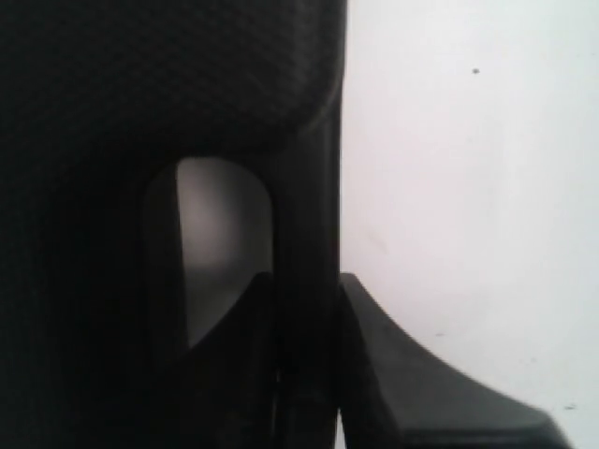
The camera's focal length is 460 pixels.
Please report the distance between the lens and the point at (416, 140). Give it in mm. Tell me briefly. Approximately 127 mm.
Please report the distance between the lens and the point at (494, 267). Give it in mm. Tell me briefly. Approximately 141 mm.
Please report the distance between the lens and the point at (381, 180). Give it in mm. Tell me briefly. Approximately 130 mm.
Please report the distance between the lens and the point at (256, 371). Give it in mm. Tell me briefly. Approximately 74 mm.
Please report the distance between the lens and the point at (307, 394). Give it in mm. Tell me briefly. Approximately 93 mm.
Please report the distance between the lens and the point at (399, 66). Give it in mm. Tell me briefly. Approximately 121 mm.
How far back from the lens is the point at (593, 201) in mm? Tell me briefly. 136 mm.
